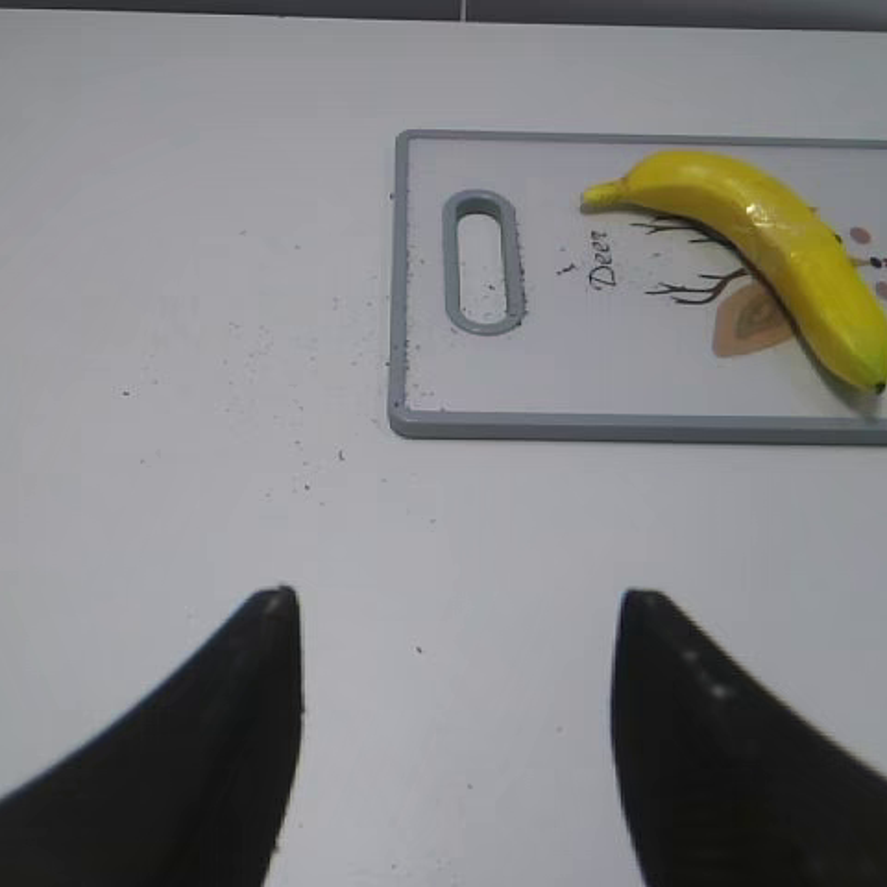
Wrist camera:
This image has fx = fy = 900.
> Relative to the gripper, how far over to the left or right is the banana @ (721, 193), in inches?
Right: 5.6 inches.
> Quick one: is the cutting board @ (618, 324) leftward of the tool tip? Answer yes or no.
No.
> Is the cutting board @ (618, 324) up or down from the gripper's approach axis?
Down.
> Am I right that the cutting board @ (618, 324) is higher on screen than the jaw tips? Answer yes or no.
Yes.
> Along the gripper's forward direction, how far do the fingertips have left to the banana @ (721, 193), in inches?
15.3 inches.
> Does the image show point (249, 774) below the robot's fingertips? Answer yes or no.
Yes.
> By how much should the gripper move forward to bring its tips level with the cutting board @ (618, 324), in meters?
0.344 meters.
